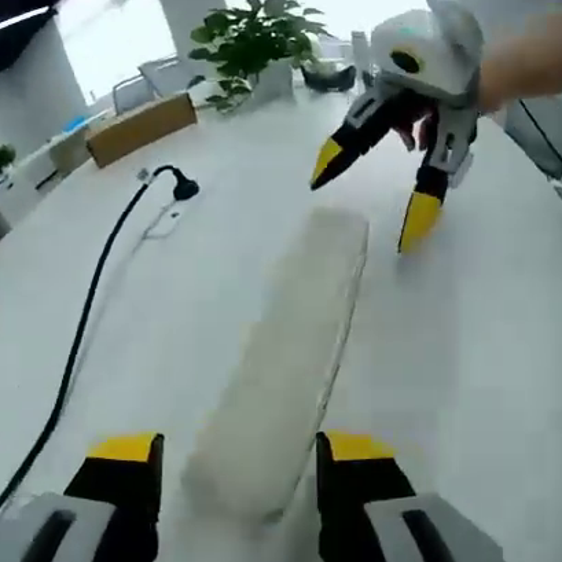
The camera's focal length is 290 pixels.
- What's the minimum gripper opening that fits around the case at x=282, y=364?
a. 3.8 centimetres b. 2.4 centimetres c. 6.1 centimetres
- c.
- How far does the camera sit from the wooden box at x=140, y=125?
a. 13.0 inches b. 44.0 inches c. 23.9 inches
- c.
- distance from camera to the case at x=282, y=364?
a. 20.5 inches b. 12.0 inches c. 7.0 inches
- c.
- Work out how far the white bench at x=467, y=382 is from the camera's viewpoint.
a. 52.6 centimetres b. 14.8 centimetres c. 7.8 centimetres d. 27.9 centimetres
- b.
